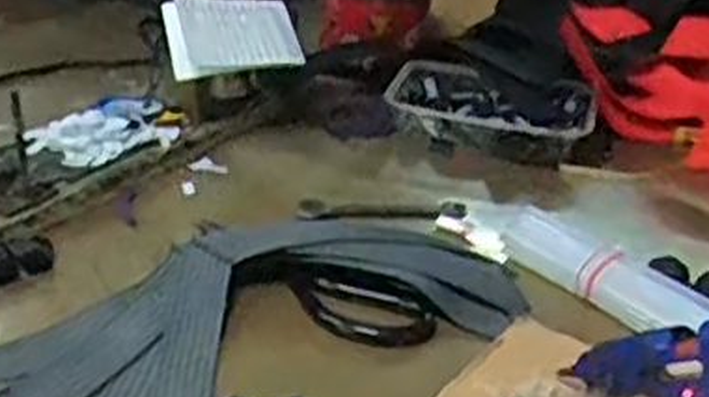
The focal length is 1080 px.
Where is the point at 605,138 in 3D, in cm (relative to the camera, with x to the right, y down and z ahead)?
(21.8, -5.2, 95.3)

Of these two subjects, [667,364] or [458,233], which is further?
[458,233]

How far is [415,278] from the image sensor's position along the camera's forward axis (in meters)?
0.674

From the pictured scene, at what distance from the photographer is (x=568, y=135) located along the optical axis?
869mm

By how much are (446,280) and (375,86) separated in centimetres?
40.6

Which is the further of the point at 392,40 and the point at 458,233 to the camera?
the point at 392,40

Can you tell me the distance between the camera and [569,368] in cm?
61.2

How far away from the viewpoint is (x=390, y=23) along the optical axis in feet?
3.340

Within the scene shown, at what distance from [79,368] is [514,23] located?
0.710 m

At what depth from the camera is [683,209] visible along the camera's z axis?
83.7 cm

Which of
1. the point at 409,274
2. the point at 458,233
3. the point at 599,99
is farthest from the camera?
the point at 599,99

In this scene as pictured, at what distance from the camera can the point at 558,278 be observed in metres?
0.712

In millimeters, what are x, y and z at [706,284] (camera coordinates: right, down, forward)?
(220, 54, 688)

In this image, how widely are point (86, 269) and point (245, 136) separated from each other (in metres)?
0.238

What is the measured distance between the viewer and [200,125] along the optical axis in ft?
2.882

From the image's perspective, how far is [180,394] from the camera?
57.8cm

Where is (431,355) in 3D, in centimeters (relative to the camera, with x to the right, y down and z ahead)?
(4.6, 9.3, 64.4)

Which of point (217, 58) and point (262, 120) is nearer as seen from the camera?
point (217, 58)

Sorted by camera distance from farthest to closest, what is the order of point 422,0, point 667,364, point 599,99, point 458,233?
point 422,0, point 599,99, point 458,233, point 667,364

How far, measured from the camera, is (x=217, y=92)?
35.27 inches

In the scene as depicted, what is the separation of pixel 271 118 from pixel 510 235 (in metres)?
0.295

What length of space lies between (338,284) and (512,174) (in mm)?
257

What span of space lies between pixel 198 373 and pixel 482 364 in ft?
0.537
